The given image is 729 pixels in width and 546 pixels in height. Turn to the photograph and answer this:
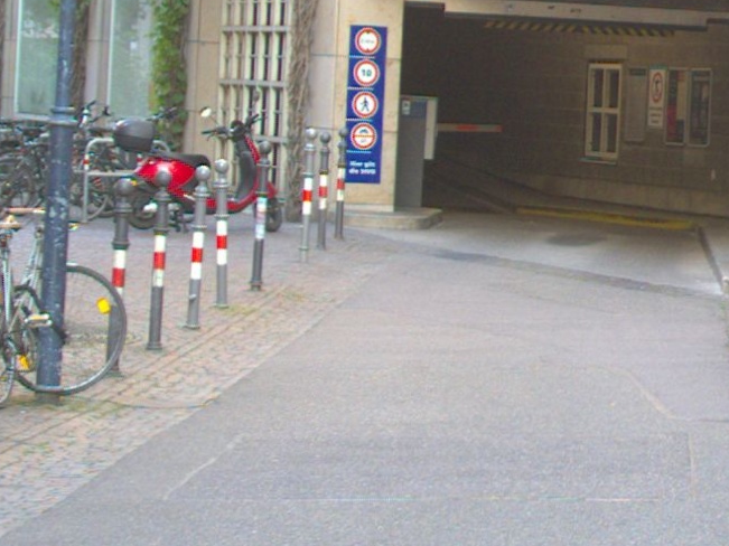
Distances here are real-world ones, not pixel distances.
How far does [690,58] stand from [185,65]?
5822 millimetres

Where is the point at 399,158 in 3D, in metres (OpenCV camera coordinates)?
(0.36, -1.17, 39.39)

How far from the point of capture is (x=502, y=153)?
50.6 m

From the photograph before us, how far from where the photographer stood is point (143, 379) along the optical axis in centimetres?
2052

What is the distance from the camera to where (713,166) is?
43.5 m

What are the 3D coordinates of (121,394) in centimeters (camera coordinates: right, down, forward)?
(-124, 61, 1972)

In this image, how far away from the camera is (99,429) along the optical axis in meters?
18.1

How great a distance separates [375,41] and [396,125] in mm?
887

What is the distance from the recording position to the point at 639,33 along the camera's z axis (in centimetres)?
4024

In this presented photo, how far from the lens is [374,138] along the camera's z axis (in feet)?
129

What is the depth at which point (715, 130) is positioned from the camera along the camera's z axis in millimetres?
43342

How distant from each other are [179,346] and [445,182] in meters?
19.5

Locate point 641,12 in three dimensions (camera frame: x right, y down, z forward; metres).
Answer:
(2.85, -2.67, 39.49)

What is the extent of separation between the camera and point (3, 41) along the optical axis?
180ft

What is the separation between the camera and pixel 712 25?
39462 mm
